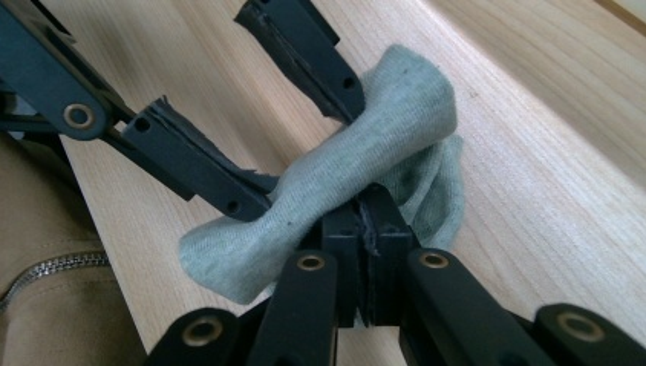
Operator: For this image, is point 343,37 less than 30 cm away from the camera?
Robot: yes
